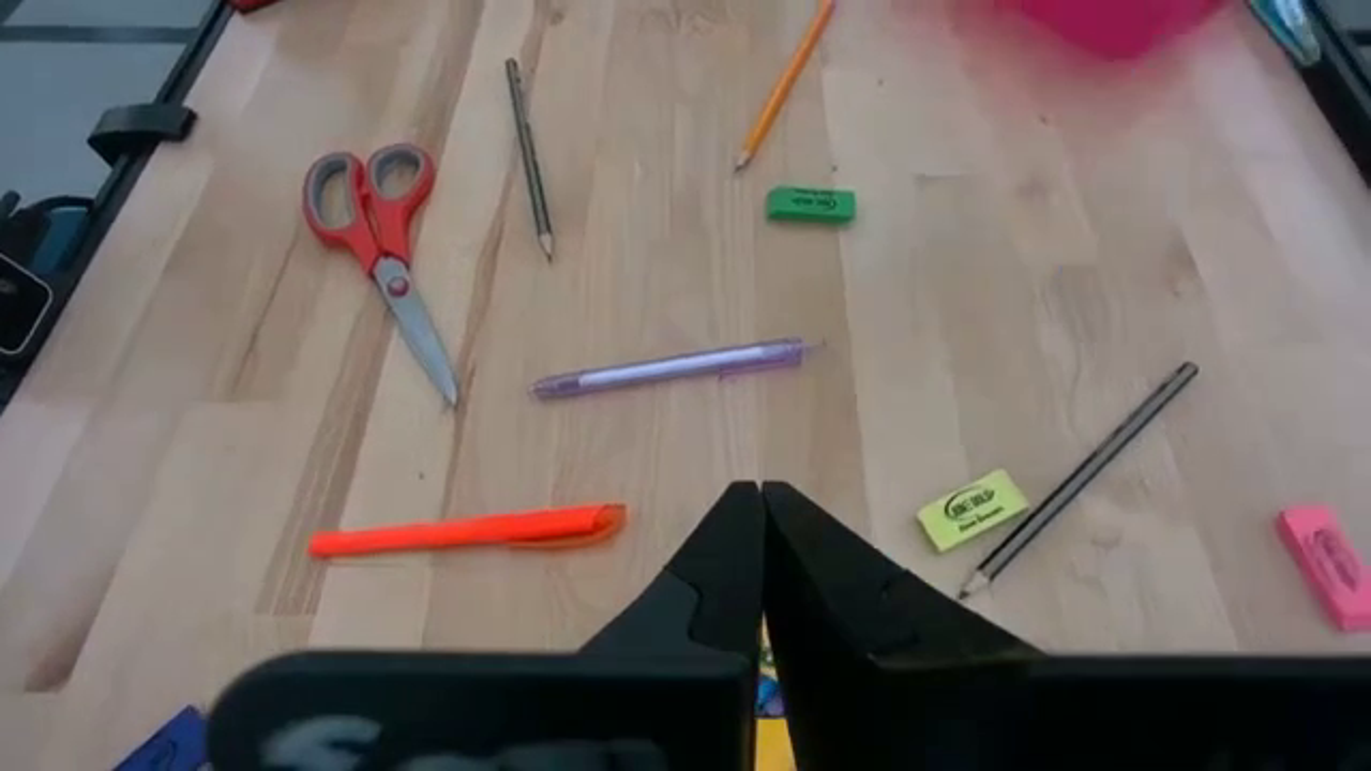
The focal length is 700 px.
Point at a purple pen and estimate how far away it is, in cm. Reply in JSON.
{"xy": [767, 354], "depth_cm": 33.7}
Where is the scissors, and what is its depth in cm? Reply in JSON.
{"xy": [369, 228], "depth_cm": 38.0}
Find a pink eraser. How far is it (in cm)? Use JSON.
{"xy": [1307, 523], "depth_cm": 28.8}
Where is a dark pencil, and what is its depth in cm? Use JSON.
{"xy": [992, 566], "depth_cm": 28.8}
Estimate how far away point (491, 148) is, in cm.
42.0
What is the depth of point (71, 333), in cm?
36.1
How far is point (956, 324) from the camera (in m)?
0.349
